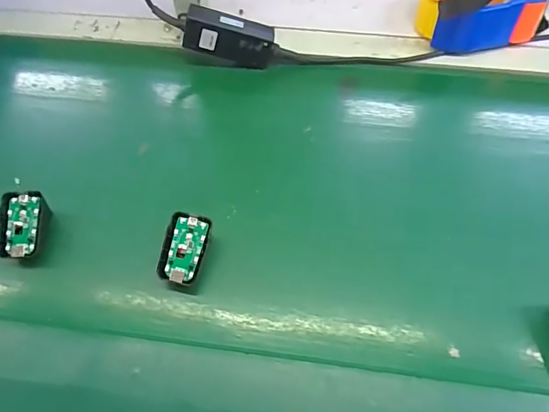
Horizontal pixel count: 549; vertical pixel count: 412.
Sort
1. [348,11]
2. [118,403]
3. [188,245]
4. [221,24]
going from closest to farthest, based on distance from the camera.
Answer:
[118,403] < [188,245] < [221,24] < [348,11]

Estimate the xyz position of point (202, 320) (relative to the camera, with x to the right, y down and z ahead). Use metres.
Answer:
(-0.071, 0.111, 0.418)

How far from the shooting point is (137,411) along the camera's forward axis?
376 mm

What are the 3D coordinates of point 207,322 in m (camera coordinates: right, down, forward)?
(-0.065, 0.112, 0.418)

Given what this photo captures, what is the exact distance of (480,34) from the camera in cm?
57.7

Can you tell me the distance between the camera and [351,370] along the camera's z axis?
1.295 ft

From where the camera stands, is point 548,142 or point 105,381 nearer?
point 105,381

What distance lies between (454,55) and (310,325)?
42.0 cm

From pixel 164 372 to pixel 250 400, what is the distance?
0.081 meters

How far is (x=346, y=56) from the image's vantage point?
594mm

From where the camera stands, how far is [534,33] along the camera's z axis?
0.594 m

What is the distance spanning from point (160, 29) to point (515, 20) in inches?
19.29

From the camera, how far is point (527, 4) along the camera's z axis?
553 millimetres

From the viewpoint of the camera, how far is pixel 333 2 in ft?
2.168

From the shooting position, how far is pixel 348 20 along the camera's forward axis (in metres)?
0.631

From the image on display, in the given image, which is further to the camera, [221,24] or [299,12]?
[299,12]

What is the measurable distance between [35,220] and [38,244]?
0.026 m

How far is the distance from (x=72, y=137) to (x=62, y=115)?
3.5cm

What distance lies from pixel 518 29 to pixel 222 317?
0.535 metres

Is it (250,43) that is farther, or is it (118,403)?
(250,43)

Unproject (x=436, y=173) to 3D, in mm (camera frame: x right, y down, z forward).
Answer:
(217, -44, 581)

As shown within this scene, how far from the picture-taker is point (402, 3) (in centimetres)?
64.1

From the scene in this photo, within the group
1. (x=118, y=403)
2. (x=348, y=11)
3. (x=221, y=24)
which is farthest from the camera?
(x=348, y=11)
